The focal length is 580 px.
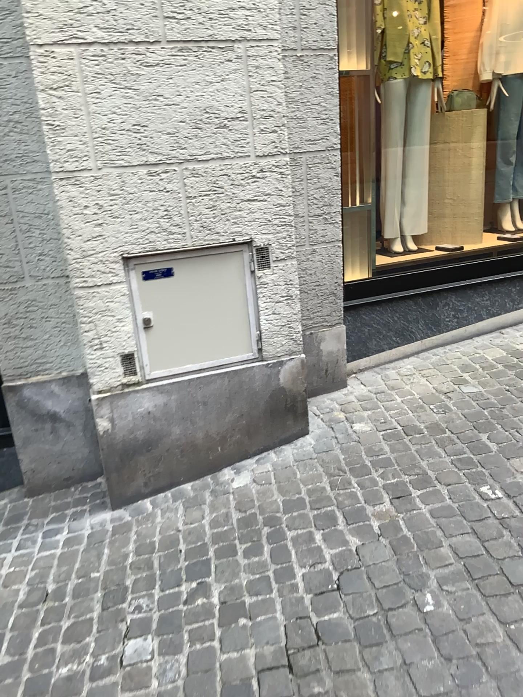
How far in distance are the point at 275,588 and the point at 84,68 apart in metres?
1.97

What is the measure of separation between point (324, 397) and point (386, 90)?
6.24 ft

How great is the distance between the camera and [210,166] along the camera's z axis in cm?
235

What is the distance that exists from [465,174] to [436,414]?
1.89 m

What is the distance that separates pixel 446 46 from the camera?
4.15 meters

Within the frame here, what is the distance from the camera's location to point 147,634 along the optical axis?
1856mm

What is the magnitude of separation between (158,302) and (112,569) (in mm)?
1057

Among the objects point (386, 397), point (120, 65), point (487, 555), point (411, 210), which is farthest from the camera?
point (411, 210)

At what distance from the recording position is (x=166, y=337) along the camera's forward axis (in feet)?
8.12

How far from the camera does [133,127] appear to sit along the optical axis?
87.8 inches

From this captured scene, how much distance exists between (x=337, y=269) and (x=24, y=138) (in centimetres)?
158

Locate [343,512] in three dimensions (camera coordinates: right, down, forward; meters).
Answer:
(0.32, 0.66, 2.23)

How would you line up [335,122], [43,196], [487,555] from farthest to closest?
[335,122]
[43,196]
[487,555]

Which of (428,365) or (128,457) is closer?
(128,457)

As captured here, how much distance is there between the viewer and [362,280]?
3.26m

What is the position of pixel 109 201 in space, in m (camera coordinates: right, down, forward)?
(-0.59, -0.54, 2.26)

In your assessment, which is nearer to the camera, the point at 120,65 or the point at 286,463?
the point at 120,65

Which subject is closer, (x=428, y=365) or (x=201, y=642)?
(x=201, y=642)

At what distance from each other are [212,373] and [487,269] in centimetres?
191

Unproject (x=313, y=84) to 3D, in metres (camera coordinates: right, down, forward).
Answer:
(0.24, -1.19, 2.69)

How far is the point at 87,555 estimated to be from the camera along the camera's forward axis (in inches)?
89.8

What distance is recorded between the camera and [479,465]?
2.36m

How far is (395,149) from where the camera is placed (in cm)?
362
